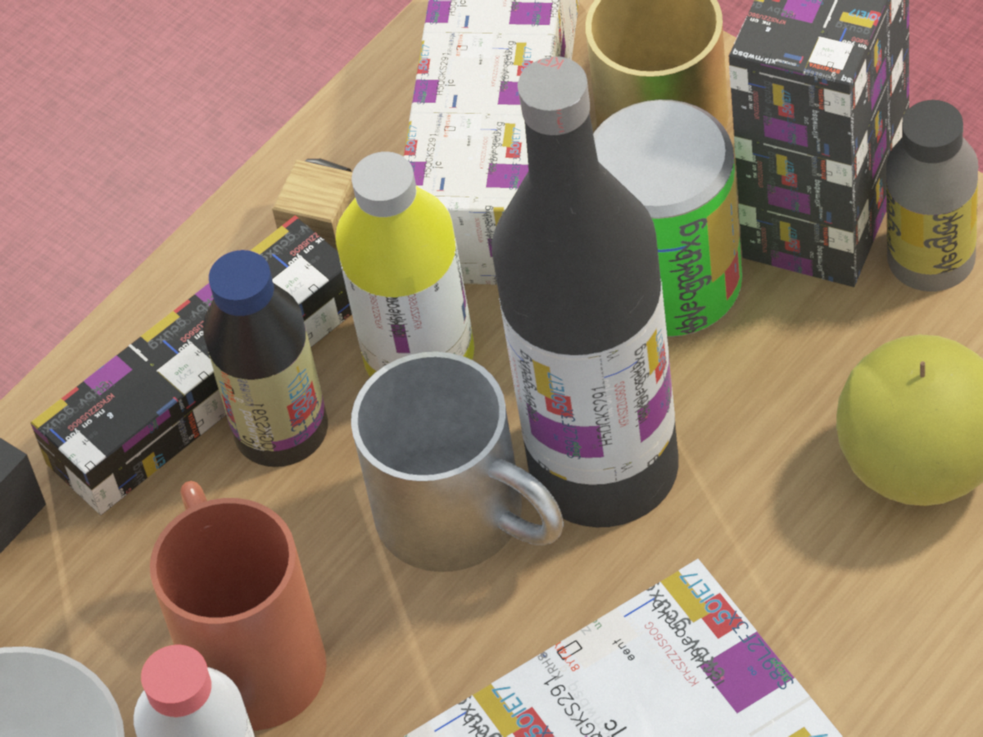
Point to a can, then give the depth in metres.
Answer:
[681, 203], 1.663 metres

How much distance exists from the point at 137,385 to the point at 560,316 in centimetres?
27.6

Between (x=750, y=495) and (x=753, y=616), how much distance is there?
0.228 feet

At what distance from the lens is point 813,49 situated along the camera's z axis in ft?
5.371

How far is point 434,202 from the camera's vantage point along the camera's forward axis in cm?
167.3

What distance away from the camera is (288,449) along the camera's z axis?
1.720m

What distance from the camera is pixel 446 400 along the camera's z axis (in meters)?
1.688

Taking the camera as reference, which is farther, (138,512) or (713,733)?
(138,512)

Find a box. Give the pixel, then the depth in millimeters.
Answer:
(174, 379), 1719 millimeters

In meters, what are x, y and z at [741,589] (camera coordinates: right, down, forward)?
(0.122, 0.108, 1.662)

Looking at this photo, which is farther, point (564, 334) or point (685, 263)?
point (685, 263)

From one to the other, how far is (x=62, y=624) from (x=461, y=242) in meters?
0.283

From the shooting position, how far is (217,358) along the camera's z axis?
5.457 ft

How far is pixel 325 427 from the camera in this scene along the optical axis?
5.696 ft

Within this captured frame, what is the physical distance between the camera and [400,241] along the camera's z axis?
5.427 ft

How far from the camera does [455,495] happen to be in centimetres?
163.1

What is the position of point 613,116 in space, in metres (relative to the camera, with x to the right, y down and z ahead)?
(0.061, -0.126, 1.698)

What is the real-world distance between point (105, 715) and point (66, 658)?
0.111 ft
